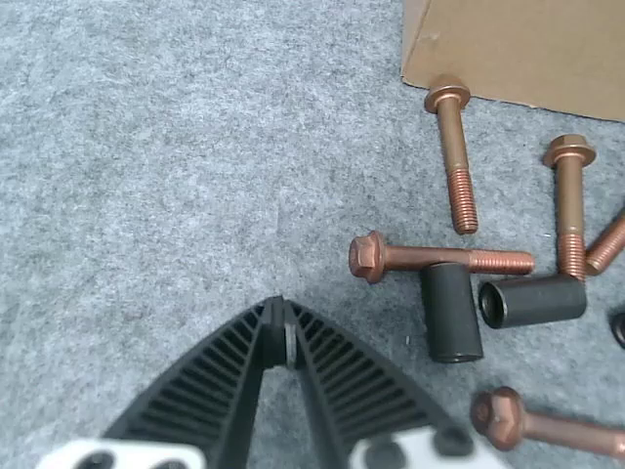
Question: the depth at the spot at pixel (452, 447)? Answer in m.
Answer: Roughly 0.074m

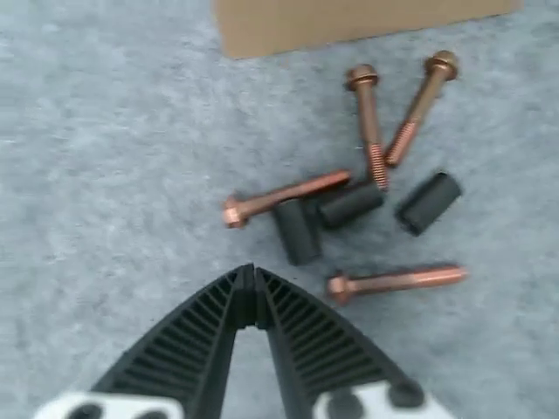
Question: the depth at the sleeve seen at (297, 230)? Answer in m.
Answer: Roughly 0.210m

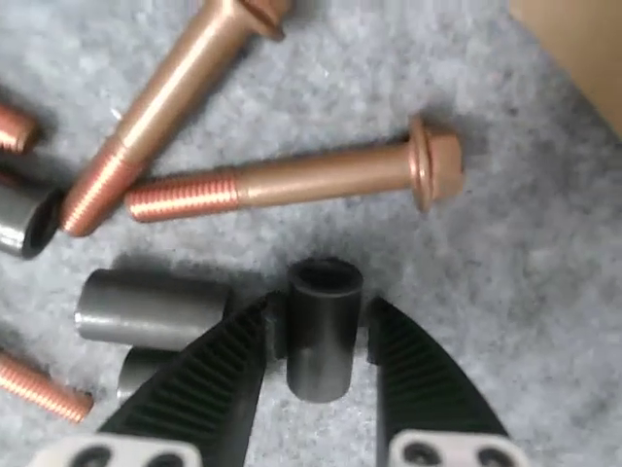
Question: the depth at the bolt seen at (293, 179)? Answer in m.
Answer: Roughly 0.096m

